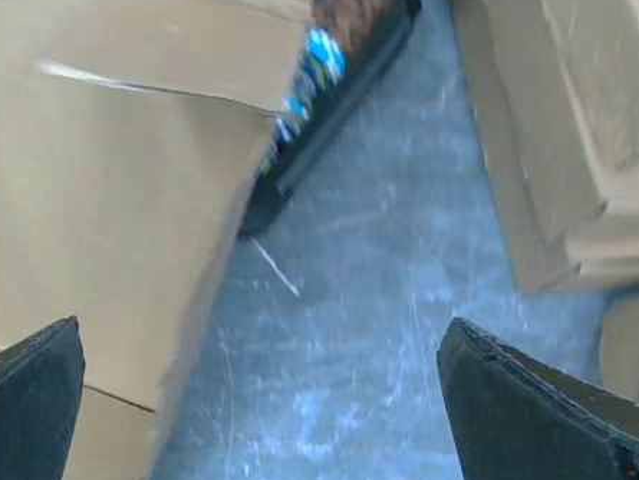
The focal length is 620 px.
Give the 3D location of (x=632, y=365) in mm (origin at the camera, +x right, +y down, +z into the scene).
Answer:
(186, 76, 385)

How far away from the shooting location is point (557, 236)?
0.364 m

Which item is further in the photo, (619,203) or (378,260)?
(378,260)

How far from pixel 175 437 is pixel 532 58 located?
12.01 inches

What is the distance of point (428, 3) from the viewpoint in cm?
49.0

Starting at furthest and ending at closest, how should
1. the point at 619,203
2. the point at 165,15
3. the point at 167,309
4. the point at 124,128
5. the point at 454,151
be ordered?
the point at 454,151 → the point at 619,203 → the point at 167,309 → the point at 124,128 → the point at 165,15

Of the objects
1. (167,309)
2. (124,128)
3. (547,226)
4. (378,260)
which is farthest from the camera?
(378,260)

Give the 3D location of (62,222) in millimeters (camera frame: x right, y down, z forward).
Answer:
(-113, -8, 265)

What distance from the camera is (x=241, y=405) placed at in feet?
1.202

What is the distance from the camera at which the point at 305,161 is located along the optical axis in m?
0.376

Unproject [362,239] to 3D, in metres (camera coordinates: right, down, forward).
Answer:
(0.027, 0.000, 0.416)

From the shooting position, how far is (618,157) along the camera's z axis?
0.325m

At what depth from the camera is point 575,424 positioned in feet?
0.286

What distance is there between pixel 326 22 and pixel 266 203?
124 mm

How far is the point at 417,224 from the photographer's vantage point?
427 millimetres

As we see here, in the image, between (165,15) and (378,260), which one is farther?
(378,260)

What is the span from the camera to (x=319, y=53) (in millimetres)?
378

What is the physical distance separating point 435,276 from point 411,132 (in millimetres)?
106

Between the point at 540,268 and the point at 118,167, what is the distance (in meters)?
0.272

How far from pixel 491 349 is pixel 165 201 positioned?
155mm

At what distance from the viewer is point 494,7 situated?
416 millimetres

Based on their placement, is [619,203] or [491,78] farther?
[491,78]

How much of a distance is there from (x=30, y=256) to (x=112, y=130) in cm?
9.9
